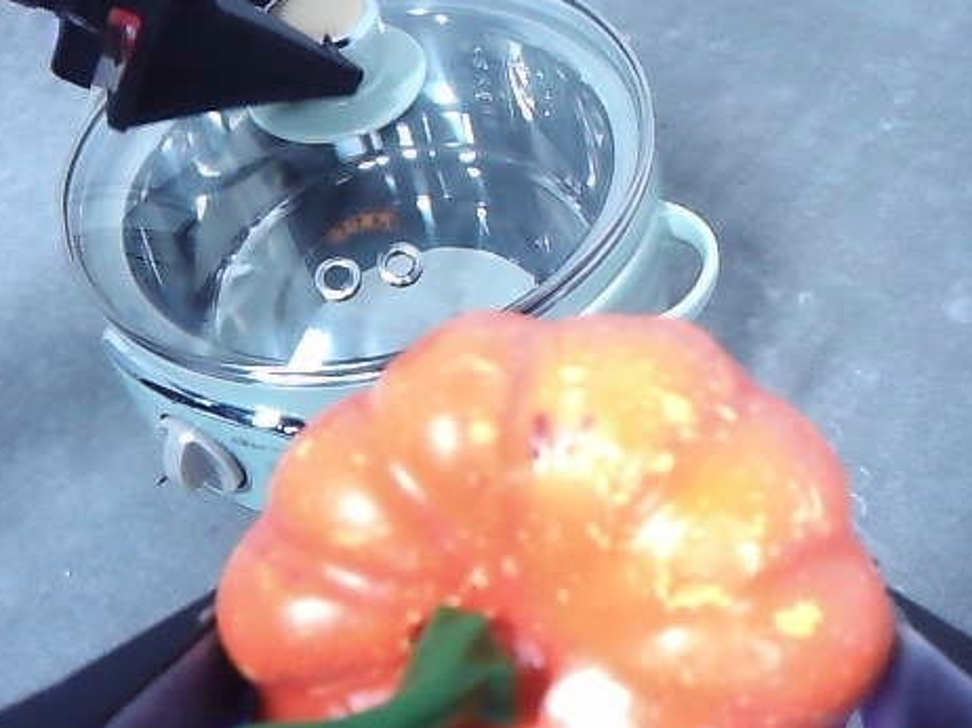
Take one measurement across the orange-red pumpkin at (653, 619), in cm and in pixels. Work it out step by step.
Physical size ~ 7.4 cm
Edge pixels: (219, 619), (891, 619)
Size in the image = 891 - 219 = 672 px
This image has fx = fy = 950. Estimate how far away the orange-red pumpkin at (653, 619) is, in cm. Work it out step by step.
Depth = focal length * physical size / size in the image = 950 * 7.4 / 672 = 10.5 cm
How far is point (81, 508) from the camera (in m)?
0.467
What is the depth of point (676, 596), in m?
0.095
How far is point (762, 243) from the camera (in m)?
0.521
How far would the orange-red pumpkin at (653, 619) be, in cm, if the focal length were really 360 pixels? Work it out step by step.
Depth = focal length * physical size / size in the image = 360 * 7.4 / 672 = 4.0 cm
